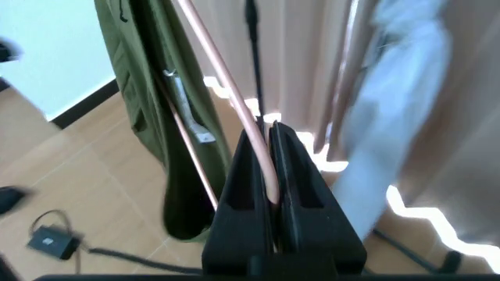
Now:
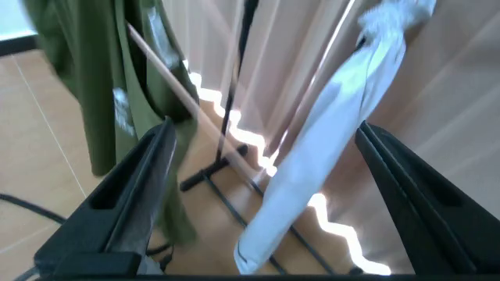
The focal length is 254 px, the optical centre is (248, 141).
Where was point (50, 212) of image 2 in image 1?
[133, 256]
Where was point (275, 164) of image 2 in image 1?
[328, 159]
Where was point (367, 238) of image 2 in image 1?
[457, 216]
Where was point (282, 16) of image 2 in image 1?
[290, 12]
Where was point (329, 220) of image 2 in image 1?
[405, 205]
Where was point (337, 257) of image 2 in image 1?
[425, 244]
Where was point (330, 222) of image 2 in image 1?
[407, 207]
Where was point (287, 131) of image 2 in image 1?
[330, 124]
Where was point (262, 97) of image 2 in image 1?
[294, 97]
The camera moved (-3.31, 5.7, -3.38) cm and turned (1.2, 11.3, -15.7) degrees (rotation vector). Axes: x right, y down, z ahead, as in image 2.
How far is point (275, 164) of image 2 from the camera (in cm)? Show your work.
In image 1: (328, 159)
Lens distortion: small
Without the rotation = (328, 159) rotated by (-1.2, -11.3, 15.7) degrees = (268, 177)
Shift in y = 177 - 164 = 13 px
Pixels from centre = 177 - 141 = 36 px
Depth = (focal length × move down - pixels from centre × move ahead) / shift = (254 × 5.7 - 36 × (-3.38)) / 13 = (1447.8 - (-121.68)) / 13 = 1569.48 / 13 = 120.7 cm
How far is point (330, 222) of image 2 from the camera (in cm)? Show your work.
In image 1: (407, 207)
Lens distortion: small
Without the rotation = (407, 207) rotated by (-1.2, -11.3, 15.7) degrees = (324, 238)
Shift in y = 238 - 222 = 16 px
Pixels from centre = 238 - 141 = 97 px
Depth = (focal length × move down - pixels from centre × move ahead) / shift = (254 × 5.7 - 97 × (-3.38)) / 16 = (1447.8 - (-327.86)) / 16 = 1775.66 / 16 = 111.0 cm
